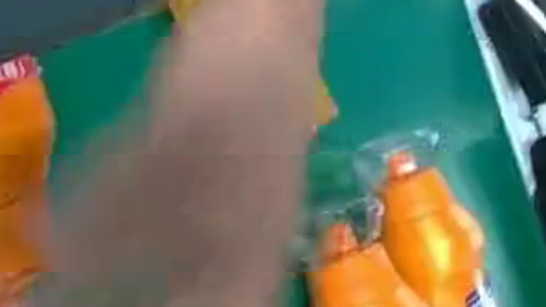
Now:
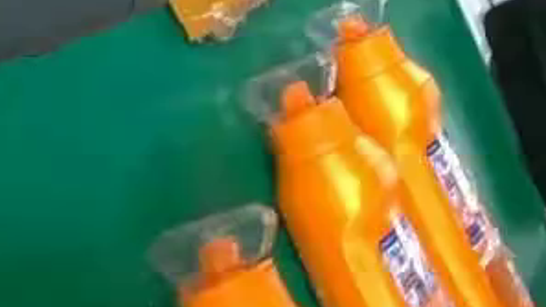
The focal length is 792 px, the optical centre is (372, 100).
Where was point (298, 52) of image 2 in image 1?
[344, 185]
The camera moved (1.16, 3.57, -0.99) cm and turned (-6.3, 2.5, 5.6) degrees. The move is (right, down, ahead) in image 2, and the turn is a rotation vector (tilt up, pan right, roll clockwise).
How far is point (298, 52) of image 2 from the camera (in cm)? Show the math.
Match in image 1: (344, 185)
Lens distortion: small
With the camera's turn undone = (344, 185) rotated by (6.3, -2.5, -5.6) degrees = (314, 102)
Shift in y = 102 - 52 = 50 px
Pixels from centre = 102 - 100 = 2 px
Depth = (focal length * move down - pixels from centre * move ahead) / shift = (792 * 3.57 - 2 * (-0.99)) / 50 = (2827.44 - (-1.98)) / 50 = 2829.42 / 50 = 56.6 cm
